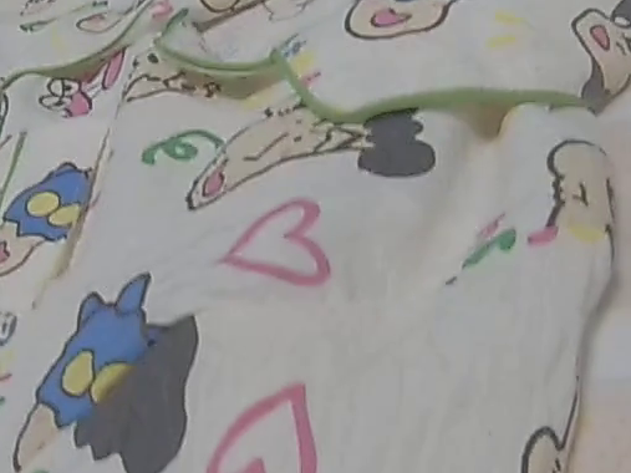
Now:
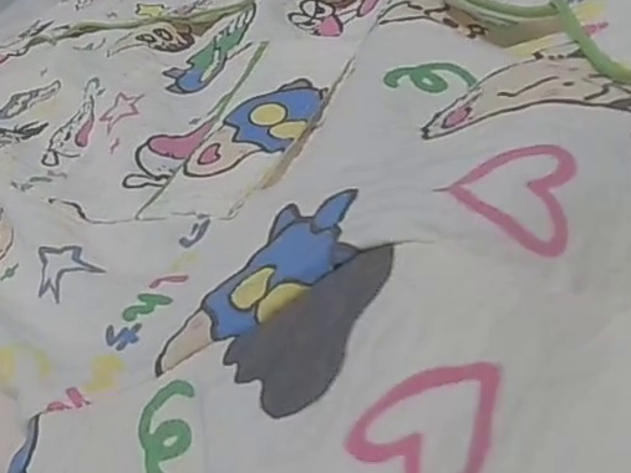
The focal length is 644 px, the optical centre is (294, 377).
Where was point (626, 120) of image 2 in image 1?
[351, 157]
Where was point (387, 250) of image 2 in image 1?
[189, 322]
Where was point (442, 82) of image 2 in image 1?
[193, 149]
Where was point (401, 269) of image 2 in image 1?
[205, 334]
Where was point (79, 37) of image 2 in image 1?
out of view
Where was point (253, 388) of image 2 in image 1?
[113, 461]
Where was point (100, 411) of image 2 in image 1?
out of view
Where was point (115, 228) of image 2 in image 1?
out of view
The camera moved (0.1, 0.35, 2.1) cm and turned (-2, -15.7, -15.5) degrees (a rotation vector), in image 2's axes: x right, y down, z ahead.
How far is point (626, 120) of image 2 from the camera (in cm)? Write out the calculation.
Same point in image 1: (351, 157)
Lens distortion: too large to triangulate
Depth by eye ~ 9.9 cm
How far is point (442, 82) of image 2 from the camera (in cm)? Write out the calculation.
Same point in image 1: (193, 149)
Lens distortion: too large to triangulate
Depth by eye ~ 14.1 cm
